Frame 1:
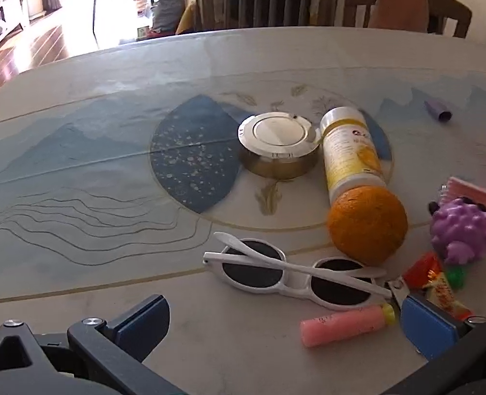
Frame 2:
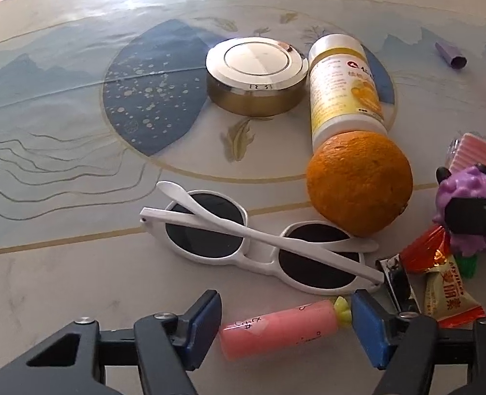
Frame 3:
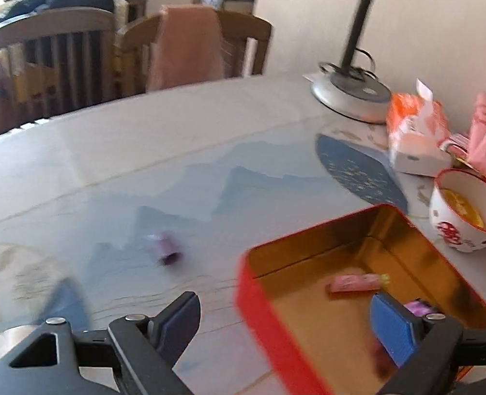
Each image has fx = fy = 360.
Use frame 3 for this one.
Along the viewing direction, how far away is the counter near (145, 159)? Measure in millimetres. 452 mm
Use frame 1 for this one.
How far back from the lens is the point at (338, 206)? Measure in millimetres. 232 mm
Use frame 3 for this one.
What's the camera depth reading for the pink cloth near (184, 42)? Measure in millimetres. 906 mm
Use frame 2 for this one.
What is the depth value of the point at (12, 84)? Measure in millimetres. 278 mm
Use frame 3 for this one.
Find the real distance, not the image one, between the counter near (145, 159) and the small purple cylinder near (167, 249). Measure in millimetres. 160 mm
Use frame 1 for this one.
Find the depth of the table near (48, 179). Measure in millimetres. 322 mm
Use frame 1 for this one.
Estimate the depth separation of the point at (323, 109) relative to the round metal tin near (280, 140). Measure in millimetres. 81 mm
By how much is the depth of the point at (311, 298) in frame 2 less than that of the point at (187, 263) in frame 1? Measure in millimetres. 81 mm
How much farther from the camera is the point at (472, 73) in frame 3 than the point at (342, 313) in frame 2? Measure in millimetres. 459 mm
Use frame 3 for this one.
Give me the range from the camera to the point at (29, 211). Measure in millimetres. 365 mm
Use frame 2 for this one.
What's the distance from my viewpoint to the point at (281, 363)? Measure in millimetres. 152 mm
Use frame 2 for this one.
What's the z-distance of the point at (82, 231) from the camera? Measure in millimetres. 191 mm
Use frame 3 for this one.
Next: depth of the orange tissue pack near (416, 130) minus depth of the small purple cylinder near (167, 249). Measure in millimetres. 127 mm
